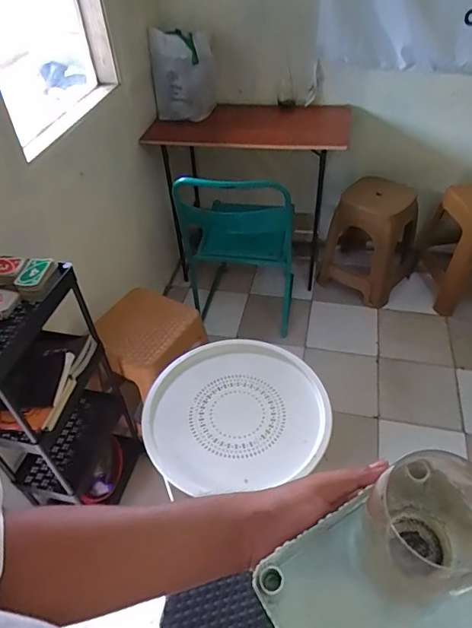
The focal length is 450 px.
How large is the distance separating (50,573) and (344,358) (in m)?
1.63

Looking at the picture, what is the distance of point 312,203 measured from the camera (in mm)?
2045

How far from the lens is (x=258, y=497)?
1.216 feet

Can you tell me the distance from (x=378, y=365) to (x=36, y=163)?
1.41 meters

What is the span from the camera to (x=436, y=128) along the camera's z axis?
193.4 centimetres

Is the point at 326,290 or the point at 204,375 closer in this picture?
the point at 204,375

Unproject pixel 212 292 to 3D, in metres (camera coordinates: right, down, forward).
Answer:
(-0.113, -0.105, 2.193)

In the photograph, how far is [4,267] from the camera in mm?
1010

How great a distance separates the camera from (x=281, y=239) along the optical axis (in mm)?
1662

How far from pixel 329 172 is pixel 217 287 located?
0.75 metres

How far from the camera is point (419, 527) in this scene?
1.187 feet

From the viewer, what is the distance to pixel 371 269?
2121mm

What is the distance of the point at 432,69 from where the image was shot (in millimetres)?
1785

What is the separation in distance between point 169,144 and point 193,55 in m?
0.34

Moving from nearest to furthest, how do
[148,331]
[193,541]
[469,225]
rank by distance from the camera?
[193,541] → [148,331] → [469,225]

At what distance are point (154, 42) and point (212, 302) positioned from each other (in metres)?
1.11

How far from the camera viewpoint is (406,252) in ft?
6.77

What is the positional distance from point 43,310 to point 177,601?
2.122ft

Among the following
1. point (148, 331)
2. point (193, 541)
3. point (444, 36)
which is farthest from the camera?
point (444, 36)

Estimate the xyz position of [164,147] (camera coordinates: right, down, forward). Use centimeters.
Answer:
(-29.9, -69.9, 190.1)

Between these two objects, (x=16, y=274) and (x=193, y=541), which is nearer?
(x=193, y=541)

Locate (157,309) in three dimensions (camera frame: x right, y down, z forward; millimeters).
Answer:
(-239, -13, 1384)

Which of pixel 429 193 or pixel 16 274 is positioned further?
pixel 429 193
